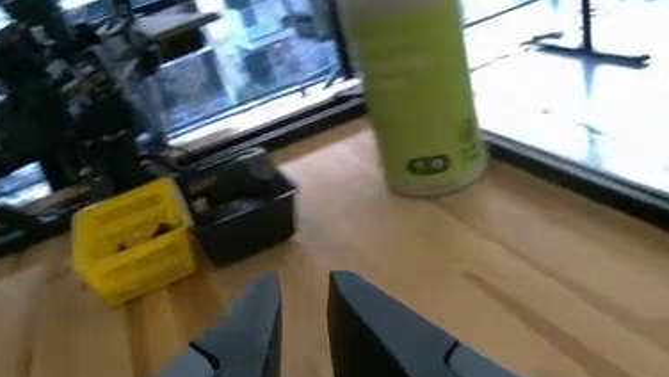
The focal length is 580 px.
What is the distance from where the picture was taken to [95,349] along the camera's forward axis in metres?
0.48

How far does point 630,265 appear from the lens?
1.427 ft

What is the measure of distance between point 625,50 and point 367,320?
3.56 m

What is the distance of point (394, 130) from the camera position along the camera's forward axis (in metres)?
0.57

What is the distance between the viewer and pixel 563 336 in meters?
0.39

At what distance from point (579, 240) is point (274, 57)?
3.42 meters

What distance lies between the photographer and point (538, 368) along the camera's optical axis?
367mm

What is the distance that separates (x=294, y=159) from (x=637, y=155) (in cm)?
187.3

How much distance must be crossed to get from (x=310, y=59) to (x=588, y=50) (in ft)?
5.19

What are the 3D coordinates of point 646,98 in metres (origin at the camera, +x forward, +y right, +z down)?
(2.659, 1.321, -0.386)

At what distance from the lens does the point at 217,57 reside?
3.62 meters

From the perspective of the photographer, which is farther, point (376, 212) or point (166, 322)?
point (376, 212)

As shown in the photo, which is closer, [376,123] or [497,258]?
[497,258]

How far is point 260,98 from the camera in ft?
12.37

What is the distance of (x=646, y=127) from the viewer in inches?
95.66

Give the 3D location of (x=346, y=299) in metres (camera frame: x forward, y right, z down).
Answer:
(0.091, 0.001, 0.017)

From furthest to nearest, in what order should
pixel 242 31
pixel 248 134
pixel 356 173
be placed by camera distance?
pixel 242 31 > pixel 248 134 > pixel 356 173

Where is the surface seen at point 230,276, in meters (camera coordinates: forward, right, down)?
(0.540, -0.100, 0.084)

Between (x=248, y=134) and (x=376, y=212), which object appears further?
(x=248, y=134)

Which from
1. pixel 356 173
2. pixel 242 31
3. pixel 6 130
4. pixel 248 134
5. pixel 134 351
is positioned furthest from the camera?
pixel 242 31

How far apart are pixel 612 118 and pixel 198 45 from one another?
194.7cm

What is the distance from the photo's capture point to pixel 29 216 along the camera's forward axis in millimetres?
707

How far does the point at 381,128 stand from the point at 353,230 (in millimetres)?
103
